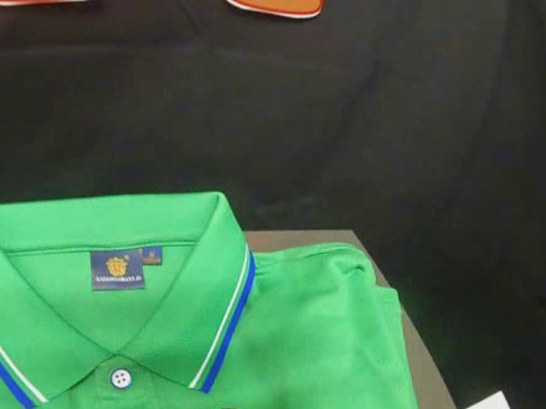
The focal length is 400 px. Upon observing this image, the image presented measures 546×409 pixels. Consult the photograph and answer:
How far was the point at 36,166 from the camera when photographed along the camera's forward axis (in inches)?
19.95

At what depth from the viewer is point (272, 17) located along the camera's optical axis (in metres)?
0.531

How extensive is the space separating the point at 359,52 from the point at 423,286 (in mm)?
719

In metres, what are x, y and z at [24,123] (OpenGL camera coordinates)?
(-0.330, 0.142, -0.466)

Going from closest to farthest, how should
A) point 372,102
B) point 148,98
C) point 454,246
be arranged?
point 148,98 < point 372,102 < point 454,246

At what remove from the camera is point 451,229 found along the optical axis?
3.232ft

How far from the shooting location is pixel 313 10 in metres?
0.545

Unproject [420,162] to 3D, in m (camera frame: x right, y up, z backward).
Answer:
(0.325, 0.107, -0.815)

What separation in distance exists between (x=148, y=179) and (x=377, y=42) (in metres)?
0.482

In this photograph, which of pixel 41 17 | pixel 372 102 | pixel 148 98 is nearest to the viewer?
pixel 41 17

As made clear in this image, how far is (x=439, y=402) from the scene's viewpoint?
26.1cm

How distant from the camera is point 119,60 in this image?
0.479 meters

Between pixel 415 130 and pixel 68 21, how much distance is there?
2.111 feet

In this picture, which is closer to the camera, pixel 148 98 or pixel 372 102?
pixel 148 98

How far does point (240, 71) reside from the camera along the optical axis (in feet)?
1.835

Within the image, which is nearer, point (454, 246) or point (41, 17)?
point (41, 17)

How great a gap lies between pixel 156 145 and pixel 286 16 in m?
0.306

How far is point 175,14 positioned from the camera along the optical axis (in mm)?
473

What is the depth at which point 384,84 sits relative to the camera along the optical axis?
67.6 cm

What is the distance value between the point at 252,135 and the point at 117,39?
0.265 m

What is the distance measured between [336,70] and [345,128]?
12.1 centimetres

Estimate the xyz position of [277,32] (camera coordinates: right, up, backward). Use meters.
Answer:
(0.030, 0.290, -0.548)

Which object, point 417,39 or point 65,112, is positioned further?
point 417,39
